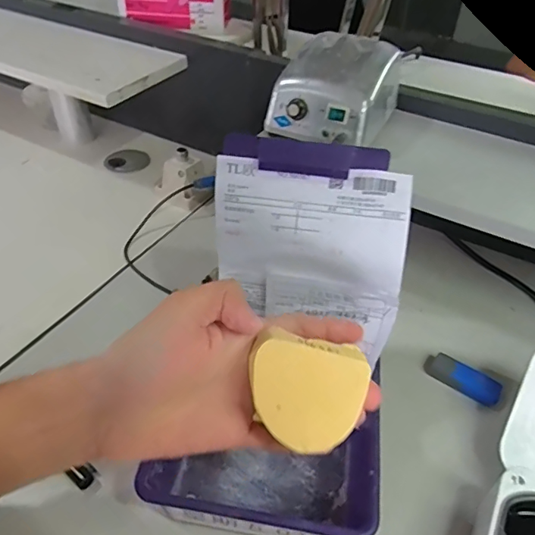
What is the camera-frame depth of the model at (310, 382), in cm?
28.4
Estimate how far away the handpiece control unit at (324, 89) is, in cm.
49.1
